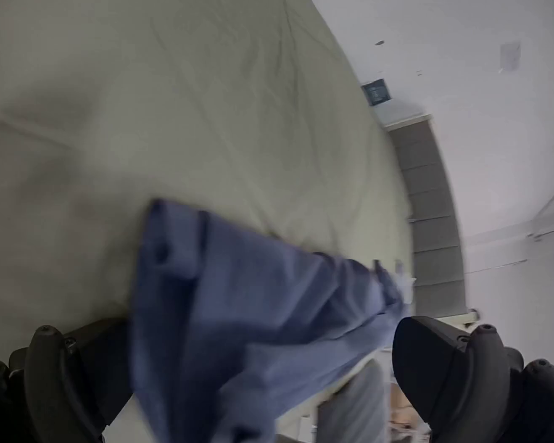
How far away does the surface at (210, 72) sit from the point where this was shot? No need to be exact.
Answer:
6 inches
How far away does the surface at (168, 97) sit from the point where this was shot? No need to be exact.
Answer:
5 inches
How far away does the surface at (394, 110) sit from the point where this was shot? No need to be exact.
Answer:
51 inches
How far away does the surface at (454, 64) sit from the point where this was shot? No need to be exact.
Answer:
34 inches
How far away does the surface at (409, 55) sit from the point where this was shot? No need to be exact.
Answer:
36 inches
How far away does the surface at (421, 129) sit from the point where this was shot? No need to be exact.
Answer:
49 inches
